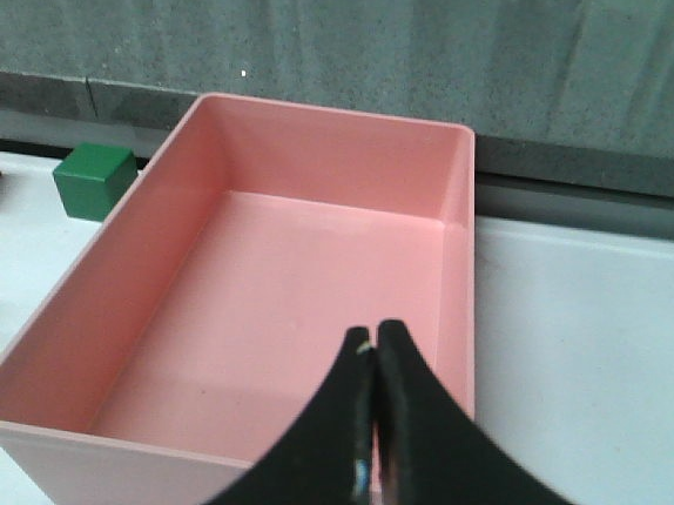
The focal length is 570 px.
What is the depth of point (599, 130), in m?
0.516
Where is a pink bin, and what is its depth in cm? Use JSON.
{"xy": [280, 226], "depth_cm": 51.9}
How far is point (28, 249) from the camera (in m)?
0.484
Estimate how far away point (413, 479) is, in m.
0.066
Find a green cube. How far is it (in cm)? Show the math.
Pixel: (95, 175)
Edge pixels: (64, 208), (124, 148)
Span in pixels = sqrt((124 - 64)^2 + (208 - 148)^2) = 85 px
Real span: about 7.2 cm
Distance from the camera = focal length * real span / span in pixels = 570 * 7.2 / 85 = 48.3 cm
